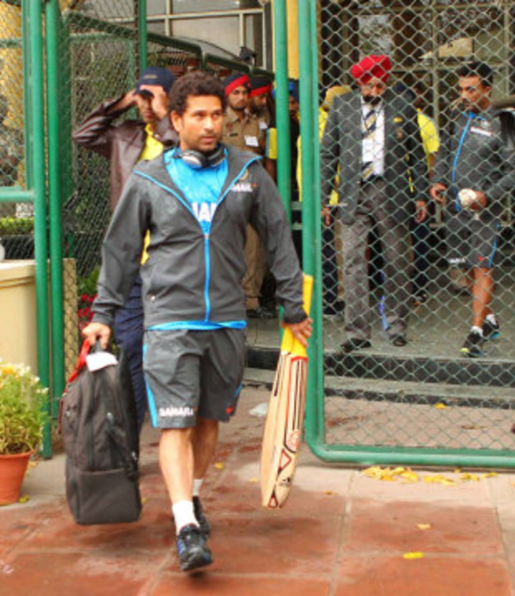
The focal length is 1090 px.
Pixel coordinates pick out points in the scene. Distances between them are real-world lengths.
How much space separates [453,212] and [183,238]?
142 inches

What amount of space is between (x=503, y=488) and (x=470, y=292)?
2.93m

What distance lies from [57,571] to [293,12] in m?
9.43

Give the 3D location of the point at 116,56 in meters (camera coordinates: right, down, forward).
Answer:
(-0.90, -1.54, 6.93)

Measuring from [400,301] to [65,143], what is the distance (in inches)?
105

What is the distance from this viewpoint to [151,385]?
4422 millimetres

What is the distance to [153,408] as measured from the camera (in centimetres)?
440

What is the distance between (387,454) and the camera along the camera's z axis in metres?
5.68

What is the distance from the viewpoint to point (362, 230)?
24.4 ft

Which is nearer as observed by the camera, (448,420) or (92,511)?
(92,511)

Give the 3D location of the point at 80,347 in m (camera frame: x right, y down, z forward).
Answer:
(-1.07, 0.30, 6.59)

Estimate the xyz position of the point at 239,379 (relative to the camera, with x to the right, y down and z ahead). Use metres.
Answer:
(-0.07, 0.35, 4.60)

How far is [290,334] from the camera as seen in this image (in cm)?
466

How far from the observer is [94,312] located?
448 cm

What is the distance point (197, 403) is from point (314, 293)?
59.2 inches

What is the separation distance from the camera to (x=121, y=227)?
14.6ft

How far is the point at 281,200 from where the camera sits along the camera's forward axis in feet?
15.9

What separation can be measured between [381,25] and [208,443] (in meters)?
7.80

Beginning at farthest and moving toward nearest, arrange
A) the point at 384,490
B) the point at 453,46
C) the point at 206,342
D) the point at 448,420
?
the point at 453,46, the point at 448,420, the point at 384,490, the point at 206,342

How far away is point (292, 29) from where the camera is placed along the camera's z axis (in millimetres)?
12680

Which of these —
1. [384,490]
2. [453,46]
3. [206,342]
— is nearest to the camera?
[206,342]

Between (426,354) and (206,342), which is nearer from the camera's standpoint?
(206,342)
